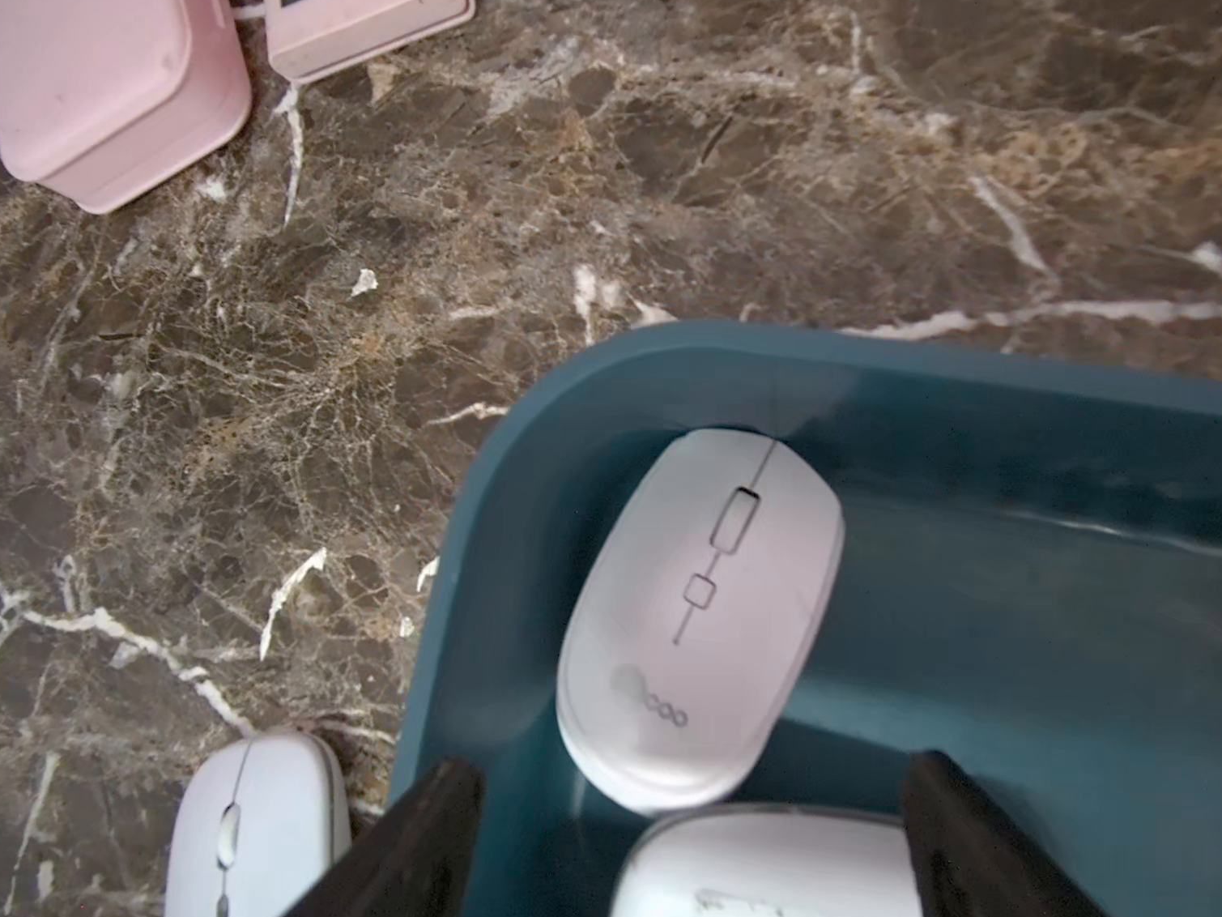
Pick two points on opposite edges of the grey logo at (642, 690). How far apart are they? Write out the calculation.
True size ≈ 2.1 cm
Opposite edges: (613, 671), (687, 720)
Size in the image = √((687 − 613)² + (720 − 671)²) = 89 px
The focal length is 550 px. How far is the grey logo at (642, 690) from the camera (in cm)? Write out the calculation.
Distance = focal length × true size / size in the image = 550 × 2.1 / 89 = 13.0 cm
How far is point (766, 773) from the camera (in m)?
0.153
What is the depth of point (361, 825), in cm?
17.9
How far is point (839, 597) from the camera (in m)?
0.154
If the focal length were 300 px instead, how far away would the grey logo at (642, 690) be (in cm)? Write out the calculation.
Distance = focal length × true size / size in the image = 300 × 2.1 / 89 = 7.1 cm
